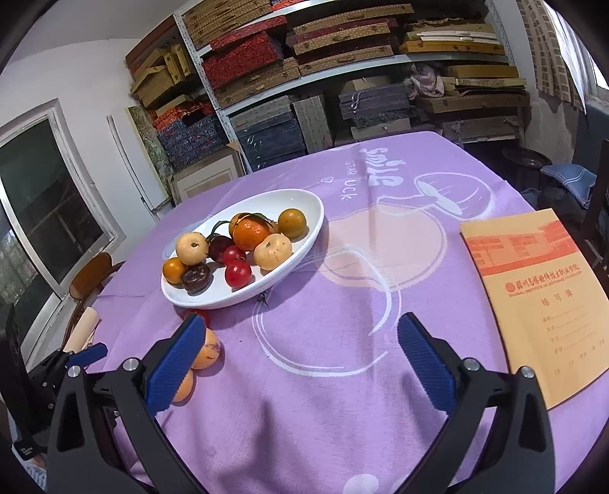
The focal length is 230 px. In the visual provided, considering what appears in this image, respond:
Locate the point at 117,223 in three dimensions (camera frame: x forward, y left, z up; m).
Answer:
(1.166, 1.183, 0.172)

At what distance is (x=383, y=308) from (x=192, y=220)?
55.3 centimetres

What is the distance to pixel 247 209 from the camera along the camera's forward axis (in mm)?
416

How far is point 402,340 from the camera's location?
0.338 ft

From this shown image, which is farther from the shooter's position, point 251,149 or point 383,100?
point 251,149

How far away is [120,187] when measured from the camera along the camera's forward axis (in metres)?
1.180

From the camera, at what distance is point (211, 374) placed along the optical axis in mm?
192

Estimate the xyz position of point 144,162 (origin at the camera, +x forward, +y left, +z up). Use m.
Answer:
(1.336, 1.136, 0.639)

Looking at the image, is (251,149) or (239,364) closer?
(239,364)

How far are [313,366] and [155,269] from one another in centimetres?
42.5

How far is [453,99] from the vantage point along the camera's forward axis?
82.3 centimetres

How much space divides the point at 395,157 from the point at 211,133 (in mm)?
1363

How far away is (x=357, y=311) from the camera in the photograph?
20.1cm

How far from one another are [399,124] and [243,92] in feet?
2.995

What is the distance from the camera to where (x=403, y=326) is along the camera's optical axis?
0.339ft

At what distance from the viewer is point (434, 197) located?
0.292 metres

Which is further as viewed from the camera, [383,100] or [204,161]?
[204,161]
